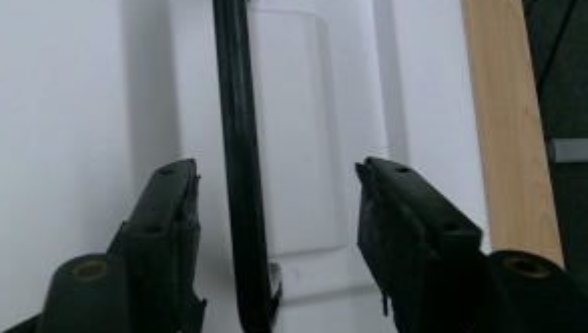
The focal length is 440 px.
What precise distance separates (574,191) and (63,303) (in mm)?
1523

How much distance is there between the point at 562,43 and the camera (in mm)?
1383

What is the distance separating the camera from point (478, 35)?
379 millimetres

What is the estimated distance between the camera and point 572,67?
4.567 ft

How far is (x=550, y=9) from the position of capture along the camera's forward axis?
1.37m

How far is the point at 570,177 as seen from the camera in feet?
4.39

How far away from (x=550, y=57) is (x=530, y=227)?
1.18m

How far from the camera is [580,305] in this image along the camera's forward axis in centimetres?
6.4

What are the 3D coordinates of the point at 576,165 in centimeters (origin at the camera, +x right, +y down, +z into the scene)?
(80.5, -0.4, 135.1)

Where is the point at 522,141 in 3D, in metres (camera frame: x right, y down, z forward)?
(0.190, -0.021, 0.389)

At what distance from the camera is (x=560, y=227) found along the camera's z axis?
51.36 inches

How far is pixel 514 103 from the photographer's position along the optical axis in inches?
15.31

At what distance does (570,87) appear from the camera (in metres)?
1.38

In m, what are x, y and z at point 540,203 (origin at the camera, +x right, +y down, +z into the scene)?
(0.204, 0.031, 0.391)

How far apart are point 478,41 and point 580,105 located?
1.23m
